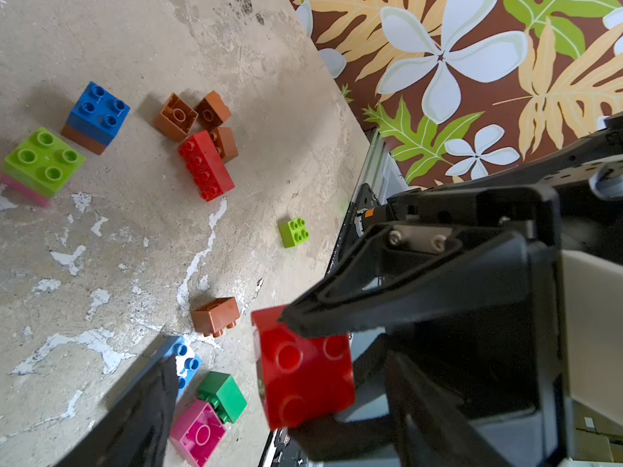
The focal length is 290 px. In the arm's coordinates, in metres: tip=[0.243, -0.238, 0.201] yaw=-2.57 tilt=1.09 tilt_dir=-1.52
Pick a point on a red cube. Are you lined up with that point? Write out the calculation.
Red cube: pixel (306, 375)
Spot straight below the gripper: (284, 372)
Error right in the picture ~ 0.004 m
Error up in the picture ~ 0.000 m
Picture right, in the arm's axes = (cos(yaw), sin(yaw)) = (cos(-2.57), sin(-2.57)) = (-0.841, -0.541)
Picture up, in the arm's axes = (-sin(yaw), cos(yaw)) = (0.541, -0.841)
Move = error right * picture right + error up * picture up = 0.004 * (-0.841, -0.541) + 0.000 * (0.541, -0.841) = (-0.003, -0.002) m
Goal = tip + move = (0.243, -0.238) + (-0.003, -0.002) = (0.240, -0.240) m
Length of the move = sqrt((-0.003)**2 + (-0.002)**2) = 0.004 m
Lined up (within 0.02 m)? 0.004 < 0.02, so yes
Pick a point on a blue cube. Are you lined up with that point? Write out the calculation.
Blue cube: pixel (97, 116)
Spot straight below the gripper: (284, 372)
Error right in the picture ~ -0.054 m
Error up in the picture ~ 0.157 m
Picture right, in the arm's axes = (cos(yaw), sin(yaw)) = (cos(-2.57), sin(-2.57)) = (-0.841, -0.541)
Picture up, in the arm's axes = (-sin(yaw), cos(yaw)) = (0.541, -0.841)
Move = error right * picture right + error up * picture up = -0.054 * (-0.841, -0.541) + 0.157 * (0.541, -0.841) = (0.130, -0.103) m
Goal = tip + move = (0.243, -0.238) + (0.130, -0.103) = (0.373, -0.341) m
Length of the move = sqrt(0.130**2 + (-0.103)**2) = 0.166 m
Lined up (within 0.02 m)? 0.166 >= 0.02, so no
